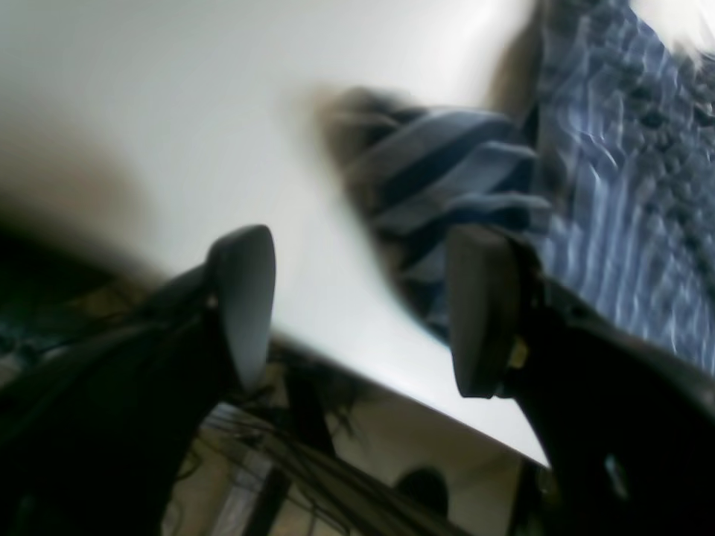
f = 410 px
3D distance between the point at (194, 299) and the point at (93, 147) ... 4 inches
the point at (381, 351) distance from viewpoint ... 8 inches
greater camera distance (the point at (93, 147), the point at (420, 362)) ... The point at (420, 362)
